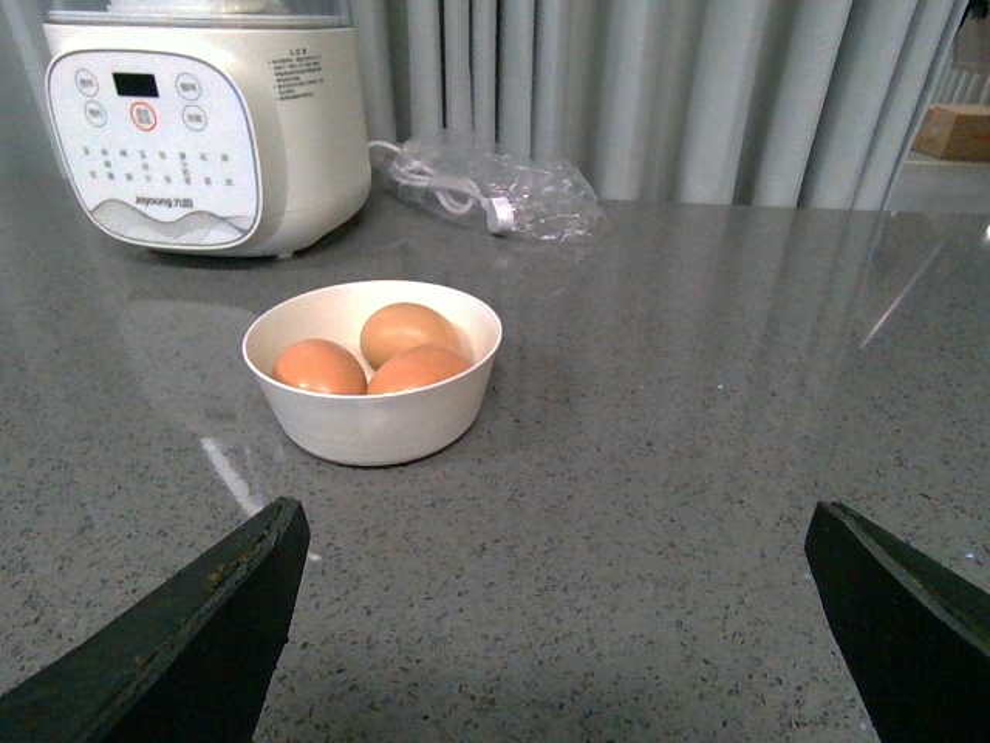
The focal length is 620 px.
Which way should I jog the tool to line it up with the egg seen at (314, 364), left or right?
Left.
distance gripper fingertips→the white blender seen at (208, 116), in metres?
0.415 m.
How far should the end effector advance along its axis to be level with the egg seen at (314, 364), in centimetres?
15.8 cm.
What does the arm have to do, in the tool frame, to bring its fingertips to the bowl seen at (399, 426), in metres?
0.048 m left; 0.075 m down; 0.134 m forward.
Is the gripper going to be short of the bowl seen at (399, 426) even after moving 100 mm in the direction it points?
Yes.
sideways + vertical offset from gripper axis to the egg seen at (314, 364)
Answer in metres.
0.087 m left; 0.059 m down.
